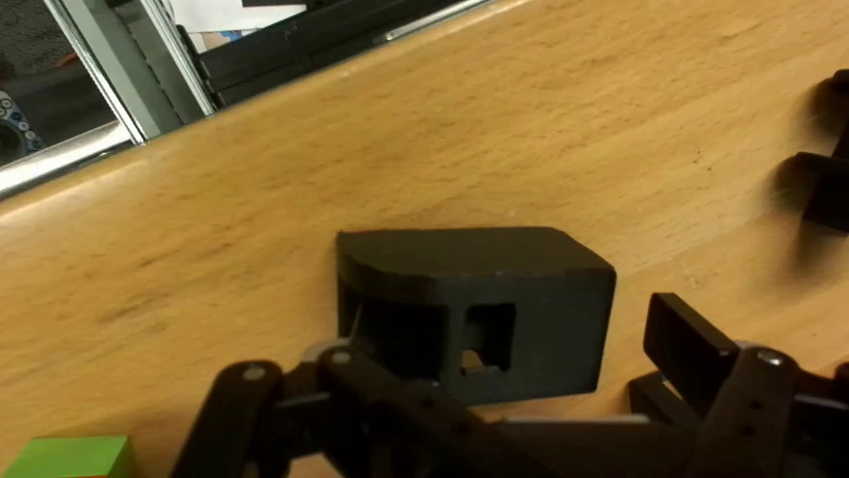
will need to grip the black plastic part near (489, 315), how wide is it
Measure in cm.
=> 5.8
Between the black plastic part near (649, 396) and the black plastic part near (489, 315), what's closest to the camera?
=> black plastic part near (489, 315)
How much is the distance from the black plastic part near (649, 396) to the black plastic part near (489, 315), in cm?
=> 10.1
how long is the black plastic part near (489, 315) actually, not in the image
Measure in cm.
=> 8.6
